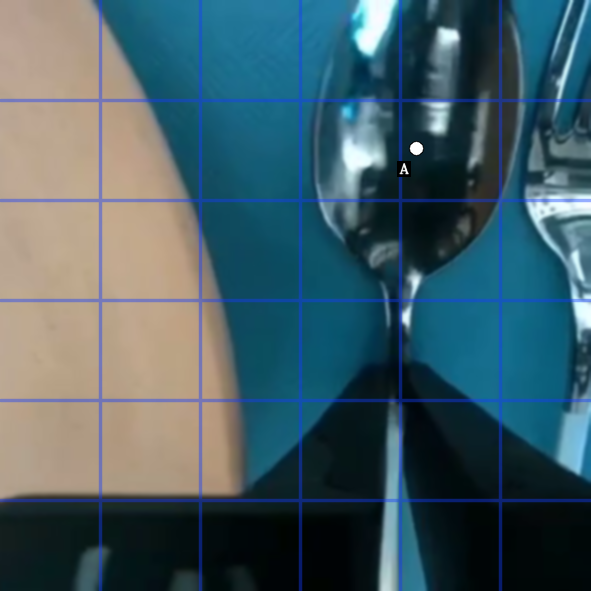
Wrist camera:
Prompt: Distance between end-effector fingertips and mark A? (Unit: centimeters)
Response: 4.8

